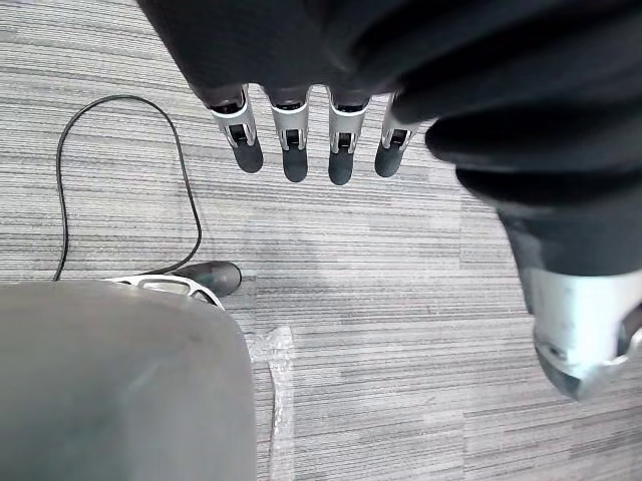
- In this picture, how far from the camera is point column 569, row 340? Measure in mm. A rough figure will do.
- The distance from the camera to point column 569, row 340 is 95 millimeters.
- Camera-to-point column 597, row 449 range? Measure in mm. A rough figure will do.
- From where the picture was taken, point column 597, row 449 is about 761 millimeters away.
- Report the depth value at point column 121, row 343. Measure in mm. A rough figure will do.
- Looking through the camera, point column 121, row 343 is about 147 millimeters away.
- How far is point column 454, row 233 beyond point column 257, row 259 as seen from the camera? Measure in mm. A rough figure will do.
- The depth gap between point column 257, row 259 and the farther point column 454, row 233 is 103 millimeters.
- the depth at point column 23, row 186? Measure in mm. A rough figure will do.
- Seen from the camera, point column 23, row 186 lies at a depth of 502 millimeters.
